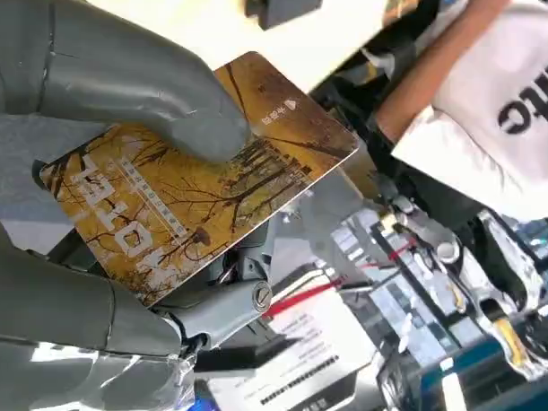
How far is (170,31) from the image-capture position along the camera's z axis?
32.9 centimetres

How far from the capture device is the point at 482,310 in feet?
5.465

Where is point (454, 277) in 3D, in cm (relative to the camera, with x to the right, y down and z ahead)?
(75.7, 30.7, 171.5)

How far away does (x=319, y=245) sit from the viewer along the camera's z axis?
11.747ft

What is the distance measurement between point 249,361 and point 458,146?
0.742 m

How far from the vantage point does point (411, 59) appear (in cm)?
79.9

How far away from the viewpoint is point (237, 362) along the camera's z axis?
1048mm

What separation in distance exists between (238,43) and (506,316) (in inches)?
69.89

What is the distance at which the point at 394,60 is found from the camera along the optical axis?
2.623 ft

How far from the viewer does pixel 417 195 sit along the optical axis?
1753mm

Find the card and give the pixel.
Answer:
[196,196]

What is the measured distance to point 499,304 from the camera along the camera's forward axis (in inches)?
65.88

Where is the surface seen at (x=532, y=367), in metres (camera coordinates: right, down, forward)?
(1.100, 0.696, 1.759)
